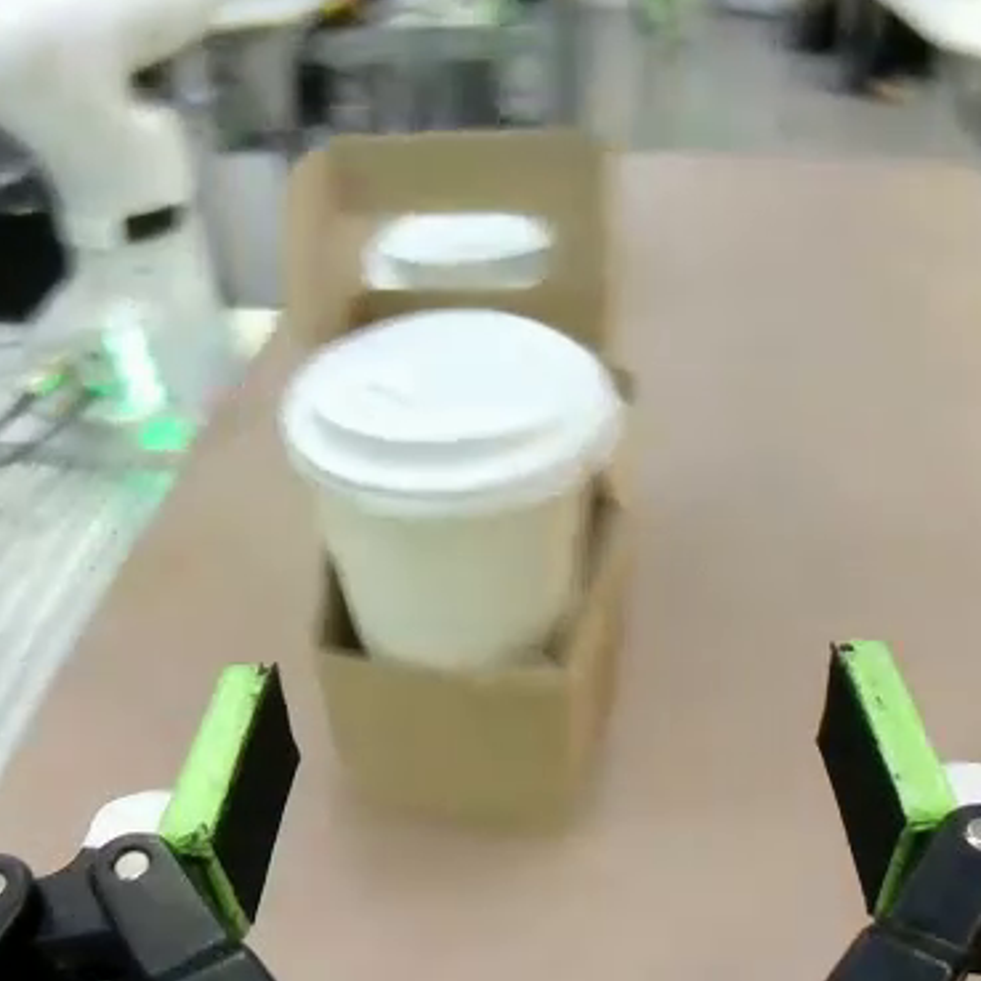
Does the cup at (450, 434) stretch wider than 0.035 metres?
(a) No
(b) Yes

b

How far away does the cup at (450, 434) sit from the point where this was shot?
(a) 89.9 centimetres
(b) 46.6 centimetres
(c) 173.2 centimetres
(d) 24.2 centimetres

d

